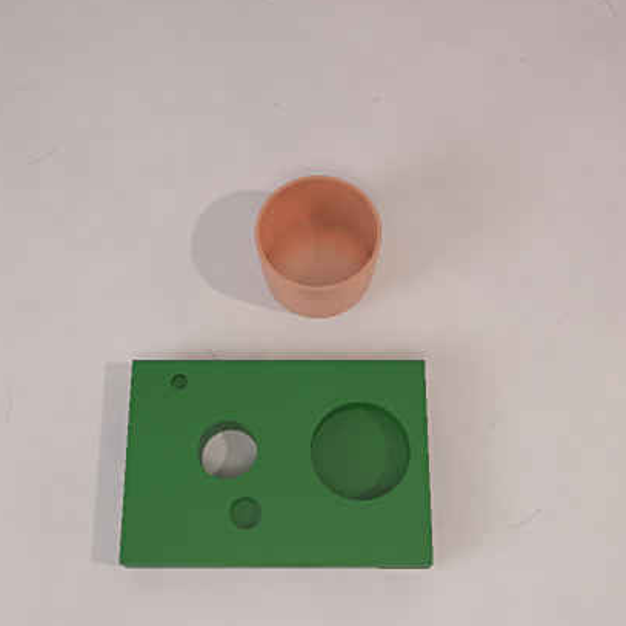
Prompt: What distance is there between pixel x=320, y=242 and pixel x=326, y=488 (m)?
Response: Roughly 0.14 metres.

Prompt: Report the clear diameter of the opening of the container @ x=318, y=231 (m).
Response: Roughly 0.06 metres.

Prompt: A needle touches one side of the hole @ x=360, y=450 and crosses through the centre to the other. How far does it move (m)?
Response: Roughly 0.05 metres.

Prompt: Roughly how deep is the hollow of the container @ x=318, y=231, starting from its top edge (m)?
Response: Roughly 0.04 metres.

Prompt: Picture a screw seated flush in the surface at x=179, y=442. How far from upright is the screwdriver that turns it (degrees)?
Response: Roughly 0 deg.

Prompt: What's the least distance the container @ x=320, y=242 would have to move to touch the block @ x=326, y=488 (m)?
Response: Roughly 0.03 metres.

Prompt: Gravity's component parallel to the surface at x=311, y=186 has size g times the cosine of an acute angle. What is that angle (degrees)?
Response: Roughly 2 deg.

